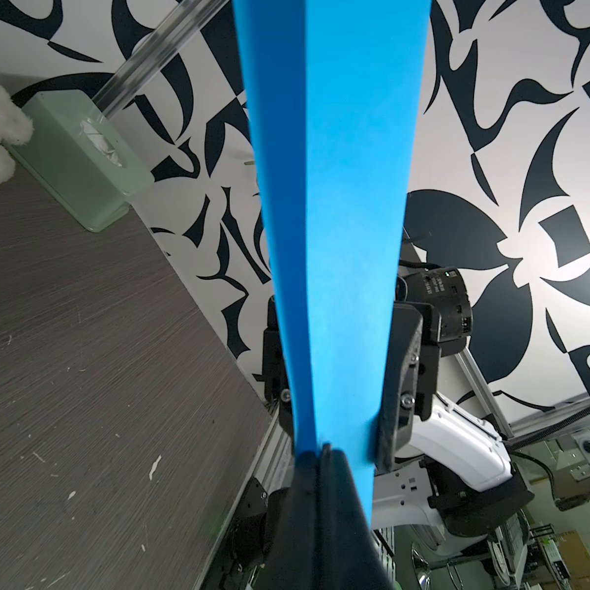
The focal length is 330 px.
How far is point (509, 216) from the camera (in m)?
0.63
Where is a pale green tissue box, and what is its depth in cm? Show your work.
Location: (79, 158)
Edges: (45, 188), (110, 123)
Size in pixels = √((110 − 45)² + (188 − 123)²) = 92 px
True size ≈ 15.4 cm
Depth = focal length × true size ÷ size in pixels = 330 × 15.4 ÷ 92 = 55.2 cm
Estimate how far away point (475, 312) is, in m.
0.69
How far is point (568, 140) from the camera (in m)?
0.58
